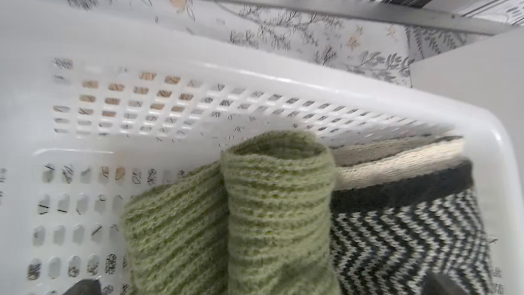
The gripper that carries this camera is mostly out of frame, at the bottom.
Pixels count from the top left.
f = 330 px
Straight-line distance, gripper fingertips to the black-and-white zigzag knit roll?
~150 mm
